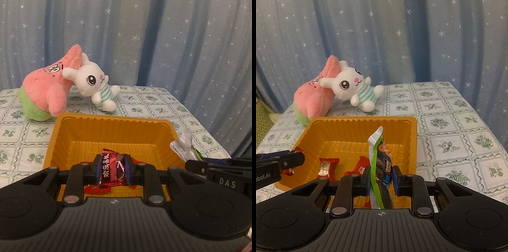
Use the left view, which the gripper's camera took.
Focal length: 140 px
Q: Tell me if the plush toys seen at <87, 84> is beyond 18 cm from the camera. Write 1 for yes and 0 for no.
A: 1
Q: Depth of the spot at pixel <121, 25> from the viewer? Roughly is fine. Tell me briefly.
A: Approximately 49 cm.
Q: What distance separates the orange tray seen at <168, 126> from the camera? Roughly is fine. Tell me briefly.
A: Estimated at 34 cm.
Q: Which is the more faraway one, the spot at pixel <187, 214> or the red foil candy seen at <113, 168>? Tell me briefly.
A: The farther one is the red foil candy seen at <113, 168>.
